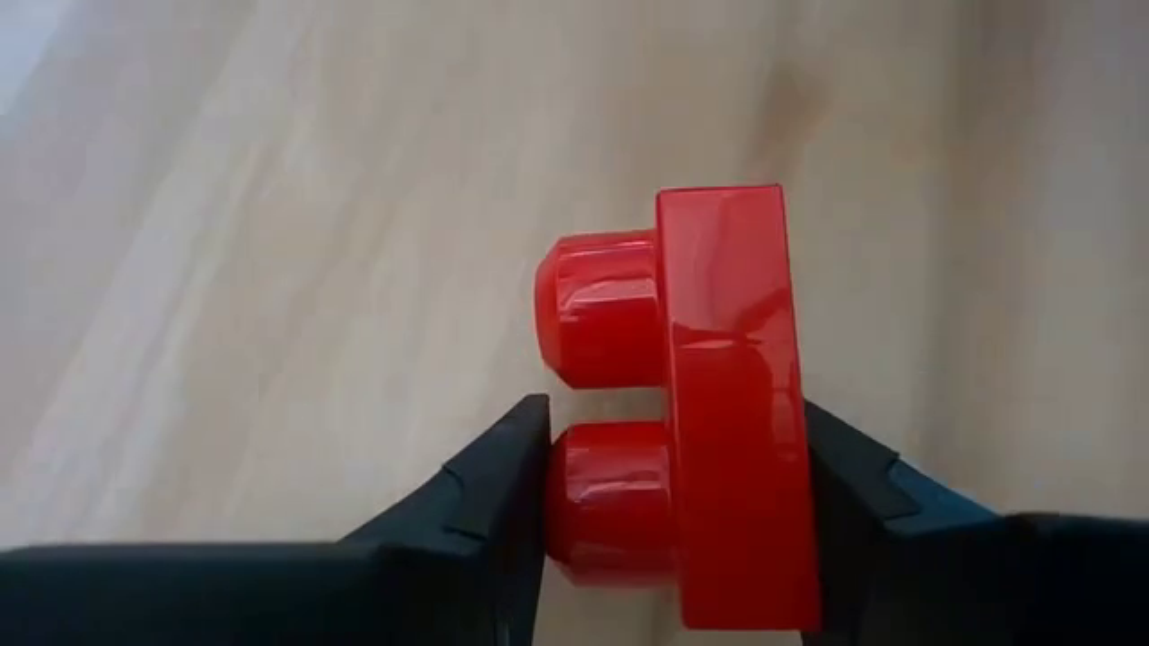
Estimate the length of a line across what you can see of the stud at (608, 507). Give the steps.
Physical size ≈ 2.3 cm
Opposite edges: (605, 422), (611, 583)
Apparent size = √((611 - 605)² + (583 - 422)²) = 161 px
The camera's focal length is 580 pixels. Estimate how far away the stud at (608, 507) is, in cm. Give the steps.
Depth = focal length × physical size / apparent size = 580 × 2.3 / 161 = 8.3 cm
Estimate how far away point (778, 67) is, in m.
0.145
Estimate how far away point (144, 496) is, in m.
0.118
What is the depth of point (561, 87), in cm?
14.3
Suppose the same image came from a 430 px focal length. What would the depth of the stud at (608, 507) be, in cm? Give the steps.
Depth = focal length × physical size / apparent size = 430 × 2.3 / 161 = 6.1 cm
